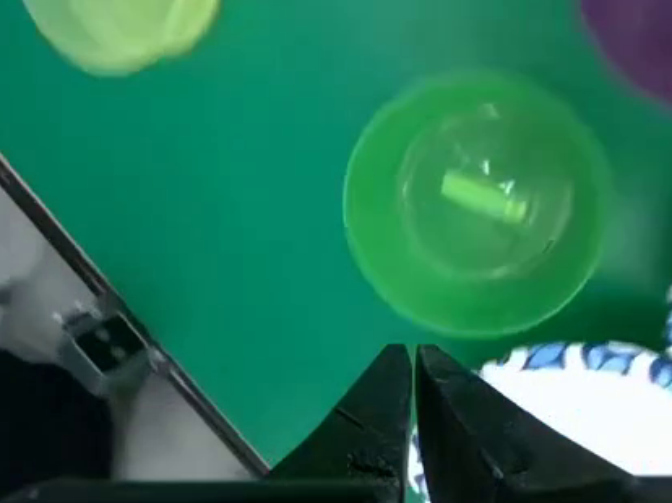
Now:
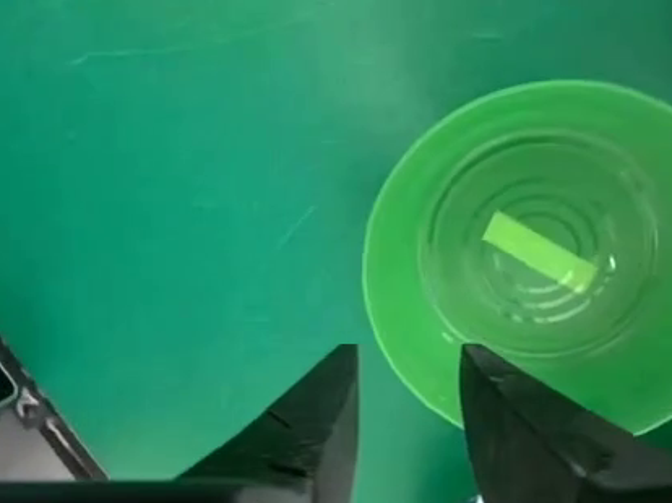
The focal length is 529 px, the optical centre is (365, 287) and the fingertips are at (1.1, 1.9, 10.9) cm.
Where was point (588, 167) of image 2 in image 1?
[506, 129]
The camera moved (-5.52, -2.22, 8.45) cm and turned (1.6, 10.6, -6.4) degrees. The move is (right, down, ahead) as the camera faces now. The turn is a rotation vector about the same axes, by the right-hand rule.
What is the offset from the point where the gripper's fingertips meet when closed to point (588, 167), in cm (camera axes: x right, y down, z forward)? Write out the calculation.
Match in image 1: (506, 129)
Lens distortion: small
With the camera's turn undone = (506, 129) rotated by (-1.6, -10.6, 6.4) degrees = (420, 161)
Shift in x = 420 - 588 = -168 px
Pixels from centre = 420 - 365 = 55 px
Depth = (focal length · move right - pixels from centre · move ahead) / shift = (529 · (-5.52) - 55 · 8.45) / (-168) = (-2920.08 - 464.75) / (-168) = -3384.83 / (-168) = 20.1 cm
Right of the camera = (x - centre x) · depth / focal length = (588 - 365) · 20.1 / 529 = 8.5 cm
Down from the camera = (y - centre y) · depth / focal length = (167 - 287) · 20.1 / 529 = -4.6 cm
Offset = (right, down, depth) - fingertips = (8.5, -4.6, 20.1) - (1.1, 1.9, 10.9) = (7.4, -6.5, 9.2) cm
Is that point where the fingertips would close? no
